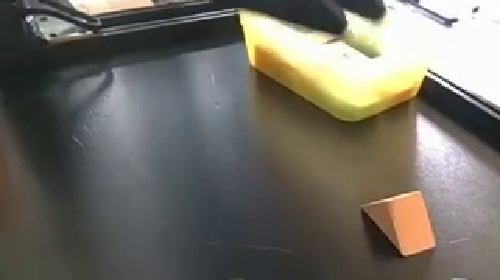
The distance from the camera to the tan wedge is 35.5 centimetres.
Width-wise, the tan wedge comes in at 3.5 centimetres.
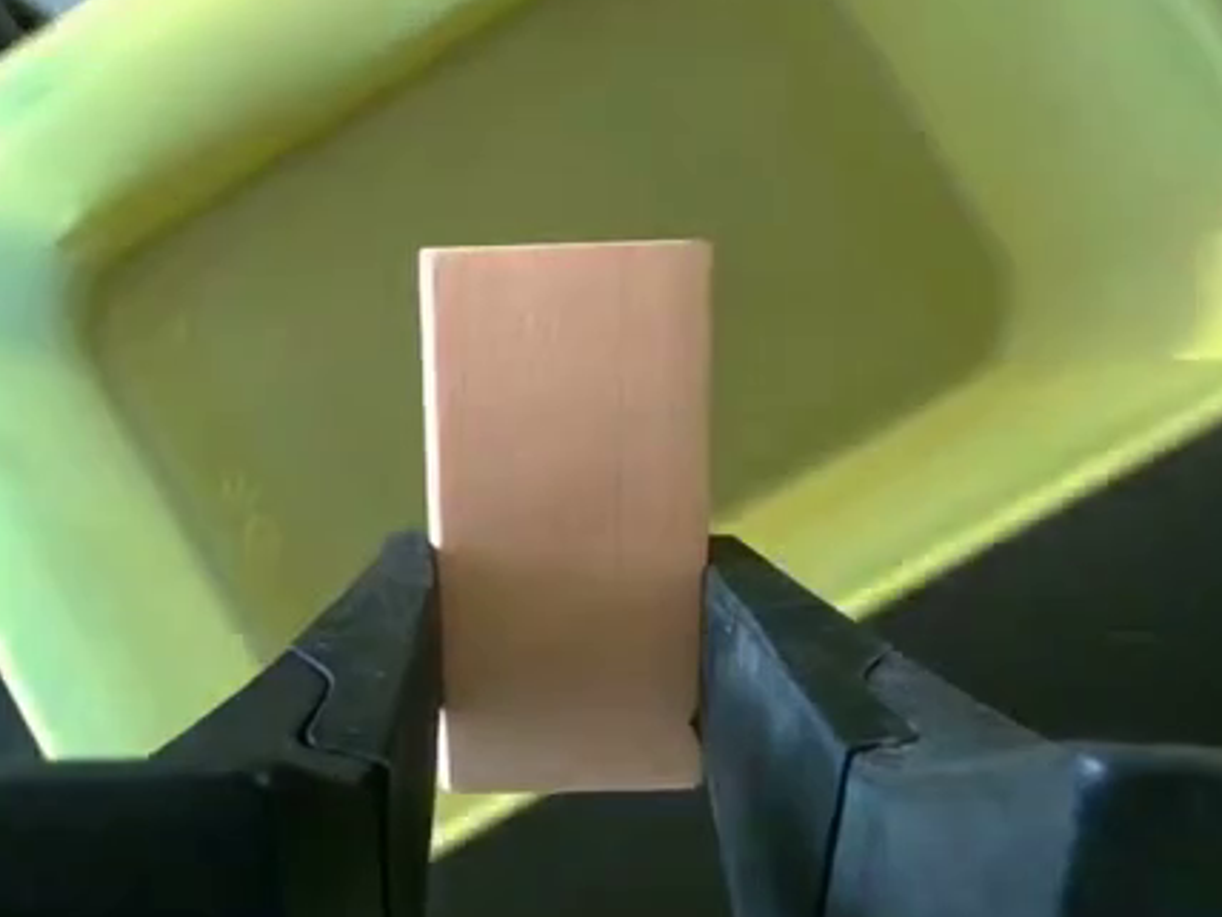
The distance from the camera to the upright tan block is 9.3 centimetres.
Width-wise, the upright tan block comes in at 2.8 centimetres.
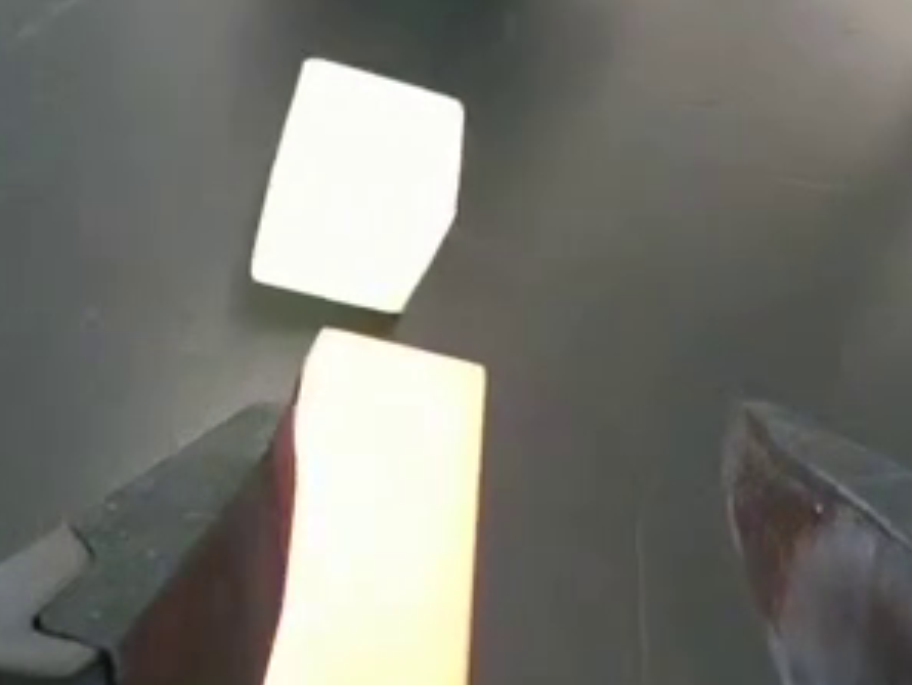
The distance from the camera to the red bar is 14.2 centimetres.
Width-wise, the yellow cube comes in at 3.1 centimetres.
